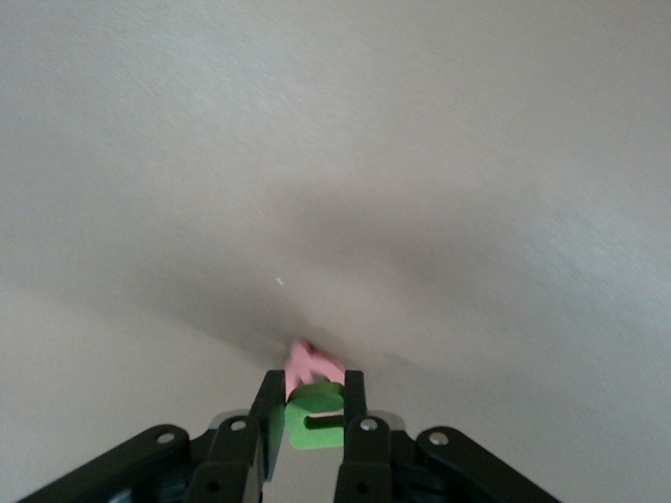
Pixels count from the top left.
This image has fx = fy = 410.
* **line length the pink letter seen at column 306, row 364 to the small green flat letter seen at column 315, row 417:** 3.8 centimetres
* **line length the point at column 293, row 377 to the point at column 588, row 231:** 15.1 centimetres
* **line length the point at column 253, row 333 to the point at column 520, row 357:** 13.0 centimetres
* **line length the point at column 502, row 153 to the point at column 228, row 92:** 12.1 centimetres
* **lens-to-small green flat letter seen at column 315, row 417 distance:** 15.7 centimetres
